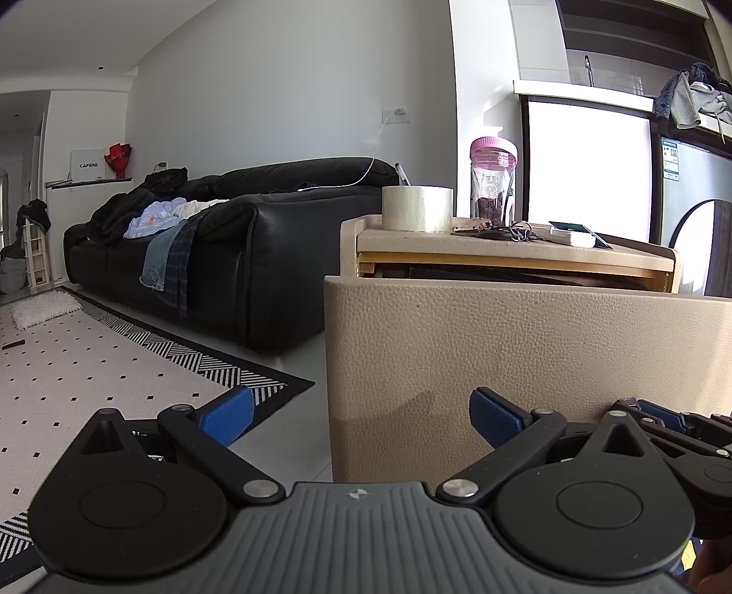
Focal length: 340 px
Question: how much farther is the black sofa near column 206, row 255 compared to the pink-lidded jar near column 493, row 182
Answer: around 65.2 cm

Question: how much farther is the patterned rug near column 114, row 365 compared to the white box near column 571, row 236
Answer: around 63.5 cm

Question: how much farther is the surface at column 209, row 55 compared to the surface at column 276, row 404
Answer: around 139.3 cm

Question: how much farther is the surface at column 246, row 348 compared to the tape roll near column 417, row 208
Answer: around 74.8 cm

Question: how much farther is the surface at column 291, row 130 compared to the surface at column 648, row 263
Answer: around 175.5 cm

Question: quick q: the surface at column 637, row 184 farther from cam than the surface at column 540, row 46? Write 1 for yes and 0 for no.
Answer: 0

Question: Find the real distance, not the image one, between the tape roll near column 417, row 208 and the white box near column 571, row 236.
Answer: around 18.2 cm

